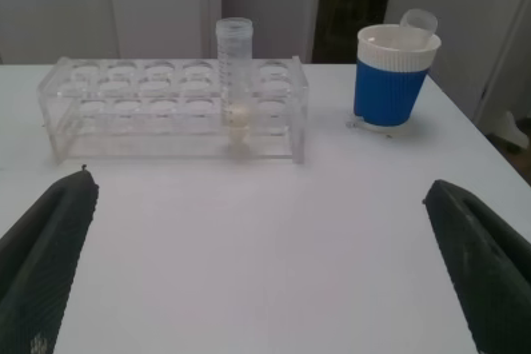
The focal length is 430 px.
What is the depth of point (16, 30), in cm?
134.1
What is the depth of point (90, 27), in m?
1.318
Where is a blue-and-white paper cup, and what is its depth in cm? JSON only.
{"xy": [392, 70], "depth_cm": 40.8}
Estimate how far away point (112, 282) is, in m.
0.300
